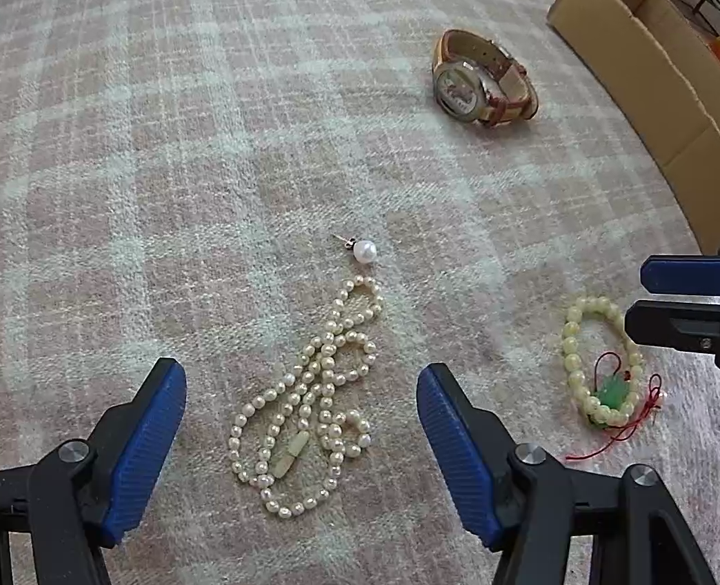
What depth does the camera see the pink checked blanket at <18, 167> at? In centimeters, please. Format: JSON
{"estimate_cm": 13.1}
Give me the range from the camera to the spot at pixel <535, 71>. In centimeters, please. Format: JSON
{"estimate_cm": 23.3}
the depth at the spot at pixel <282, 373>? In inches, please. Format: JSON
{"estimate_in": 5.5}
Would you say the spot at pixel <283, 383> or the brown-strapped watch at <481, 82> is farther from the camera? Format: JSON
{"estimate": "brown-strapped watch at <481, 82>"}
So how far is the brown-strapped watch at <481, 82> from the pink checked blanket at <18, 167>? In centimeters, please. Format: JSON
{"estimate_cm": 21.5}
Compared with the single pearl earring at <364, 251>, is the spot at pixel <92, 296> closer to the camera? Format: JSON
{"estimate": true}
